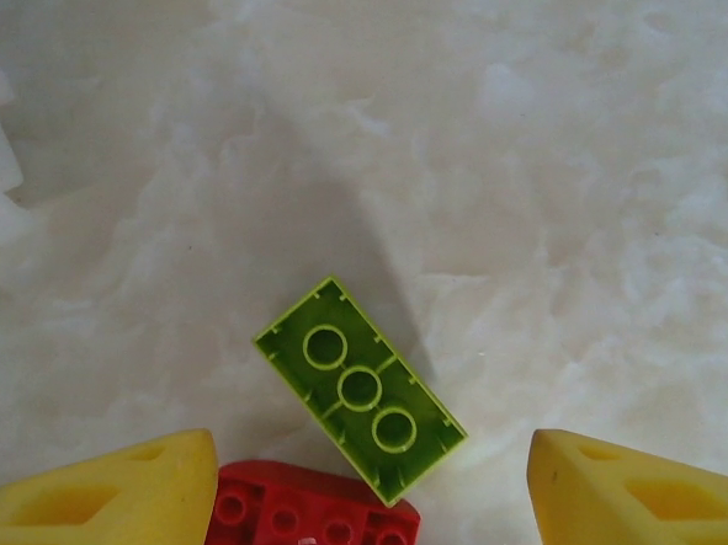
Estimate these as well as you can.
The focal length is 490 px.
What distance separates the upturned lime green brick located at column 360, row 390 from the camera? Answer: roughly 14.8 cm
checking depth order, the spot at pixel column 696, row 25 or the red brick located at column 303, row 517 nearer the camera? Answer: the red brick located at column 303, row 517
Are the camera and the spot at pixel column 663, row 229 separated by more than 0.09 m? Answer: yes
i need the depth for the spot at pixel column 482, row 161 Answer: roughly 17.0 cm
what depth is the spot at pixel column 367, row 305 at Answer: roughly 16.7 cm
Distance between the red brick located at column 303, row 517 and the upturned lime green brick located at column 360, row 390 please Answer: roughly 4.0 cm
